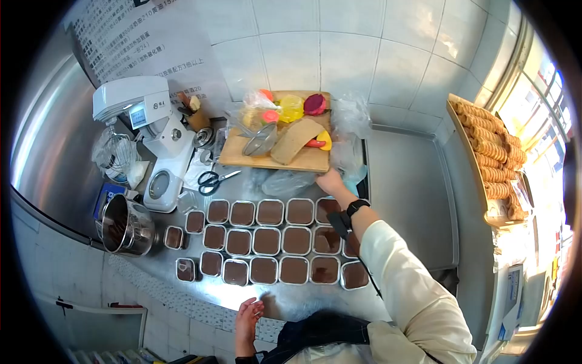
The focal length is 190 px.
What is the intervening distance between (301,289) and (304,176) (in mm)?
353

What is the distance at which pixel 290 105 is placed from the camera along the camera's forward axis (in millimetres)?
581

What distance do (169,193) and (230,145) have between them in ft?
1.20

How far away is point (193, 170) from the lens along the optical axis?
0.71m

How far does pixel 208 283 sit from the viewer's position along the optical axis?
1.717 feet

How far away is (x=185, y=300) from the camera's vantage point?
3.776 ft

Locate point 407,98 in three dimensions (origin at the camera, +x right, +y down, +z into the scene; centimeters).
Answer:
(47.3, -35.3, 61.8)

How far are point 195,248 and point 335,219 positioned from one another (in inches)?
19.24

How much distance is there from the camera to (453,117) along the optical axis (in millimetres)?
360

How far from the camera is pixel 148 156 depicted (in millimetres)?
822

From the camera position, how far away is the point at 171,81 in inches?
24.70

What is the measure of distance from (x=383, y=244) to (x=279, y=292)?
36.2 cm

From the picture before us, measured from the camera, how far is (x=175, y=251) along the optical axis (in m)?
0.57

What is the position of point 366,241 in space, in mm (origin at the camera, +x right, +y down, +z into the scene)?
(147, 120, 350)

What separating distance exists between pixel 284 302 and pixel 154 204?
660 mm

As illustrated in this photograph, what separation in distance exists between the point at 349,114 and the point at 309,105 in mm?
145

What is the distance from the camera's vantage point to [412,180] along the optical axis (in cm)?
73.0

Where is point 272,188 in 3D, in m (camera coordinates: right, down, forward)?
(-0.071, 0.016, 0.578)
